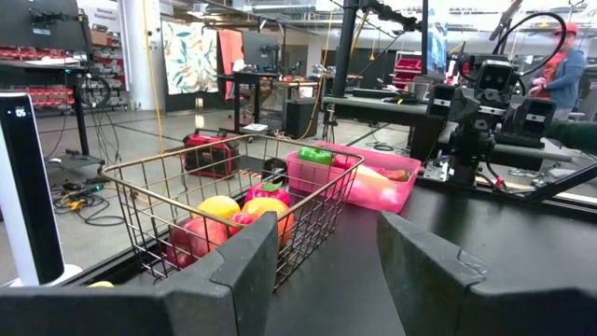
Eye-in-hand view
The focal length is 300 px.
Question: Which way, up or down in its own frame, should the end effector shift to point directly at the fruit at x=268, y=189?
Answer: Shift down.

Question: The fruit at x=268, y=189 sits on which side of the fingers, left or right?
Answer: Confirmed: left.

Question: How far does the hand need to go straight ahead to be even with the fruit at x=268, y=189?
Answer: About 333 mm along the axis.

